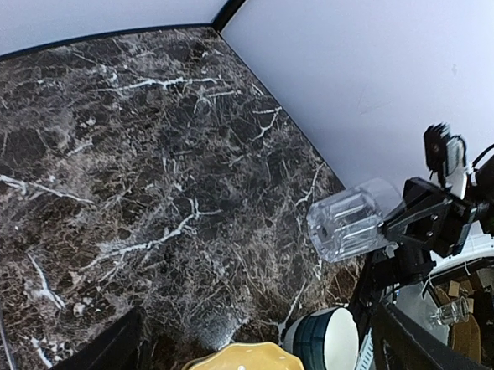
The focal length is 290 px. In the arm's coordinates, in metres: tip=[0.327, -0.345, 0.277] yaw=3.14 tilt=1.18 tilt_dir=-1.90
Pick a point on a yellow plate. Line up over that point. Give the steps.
Yellow plate: at (237, 357)
Spot straight below the gripper: (117, 333)
Offset right in the picture ≈ 0.117 m
Offset up in the picture ≈ -0.014 m
Picture right, in the arm's axes = (cos(yaw), sin(yaw)) = (cos(3.14), sin(3.14)) = (-1.000, 0.002)
Picture up, in the arm's axes = (-sin(yaw), cos(yaw)) = (-0.002, -1.000)
Move = offset right × picture right + offset up × picture up = 0.117 × (-1.000, 0.002) + (-0.014) × (-0.002, -1.000) = (-0.117, 0.014) m
Goal = tip + move = (0.327, -0.345) + (-0.117, 0.014) = (0.210, -0.331) m
Length of the move = √((-0.117)² + 0.014²) = 0.118 m
Already lined up (within 0.02 m)? 0.118 ≥ 0.02, so no
